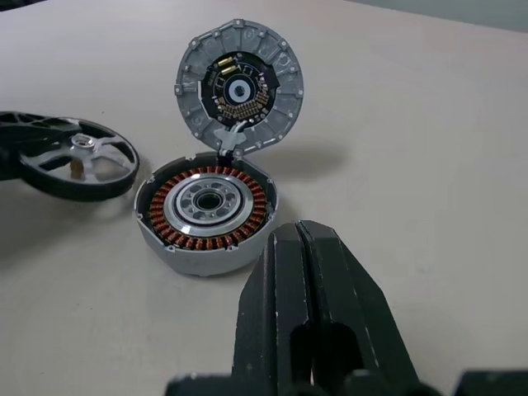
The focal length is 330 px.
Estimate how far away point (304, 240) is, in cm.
8.4
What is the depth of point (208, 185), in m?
0.224
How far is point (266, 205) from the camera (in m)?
0.213
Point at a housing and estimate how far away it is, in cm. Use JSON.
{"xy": [206, 206], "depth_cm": 21.1}
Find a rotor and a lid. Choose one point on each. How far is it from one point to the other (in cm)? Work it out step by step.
Rotor: pixel (79, 157), depth ≈ 23.3 cm
Lid: pixel (239, 87), depth ≈ 23.1 cm
Gap across the image ≈ 12.6 cm
Depth gap = 23.3 - 23.1 = 0.2 cm
Distance = √(gap across the image² + depth gap²) = √(12.6² + 0.2²) = 12.6 cm
